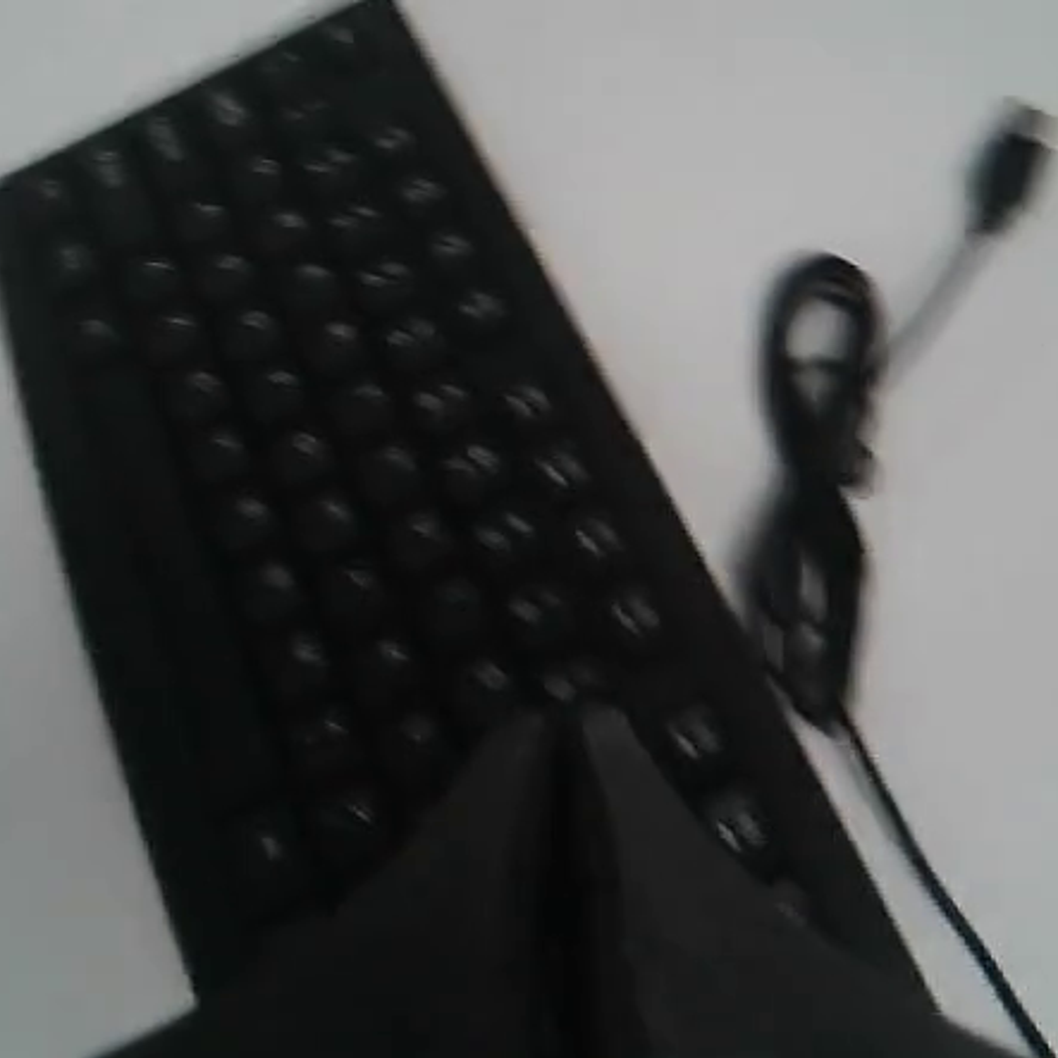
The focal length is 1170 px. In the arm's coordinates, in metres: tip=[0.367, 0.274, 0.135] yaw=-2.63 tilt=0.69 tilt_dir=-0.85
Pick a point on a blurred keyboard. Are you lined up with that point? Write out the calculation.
Blurred keyboard: at (333, 457)
Spot straight below the gripper: (649, 886)
Error right in the image ≈ -0.075 m
Error up in the image ≈ 0.099 m
Image right, in the arm's axes = (cos(yaw), sin(yaw)) = (cos(-2.63), sin(-2.63)) = (-0.872, -0.490)
Image up, in the arm's axes = (-sin(yaw), cos(yaw)) = (0.490, -0.872)
Move = error right × image right + error up × image up = -0.075 × (-0.872, -0.490) + 0.099 × (0.490, -0.872) = (0.114, -0.050) m
Target = tip + move = (0.367, 0.274) + (0.114, -0.050) = (0.481, 0.224) m
Distance to move = √(0.114² + (-0.050)²) = 0.124 m
Lined up (within 0.02 m)? 0.124 ≥ 0.02, so no
